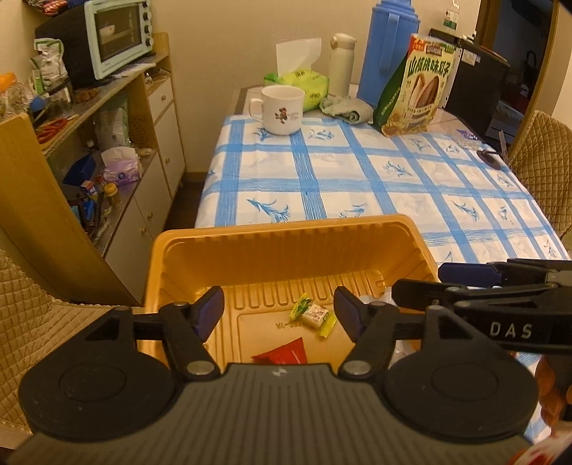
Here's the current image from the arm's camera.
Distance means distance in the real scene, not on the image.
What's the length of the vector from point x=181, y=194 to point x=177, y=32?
That's roughly 864 millimetres.
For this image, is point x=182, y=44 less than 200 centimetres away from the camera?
yes
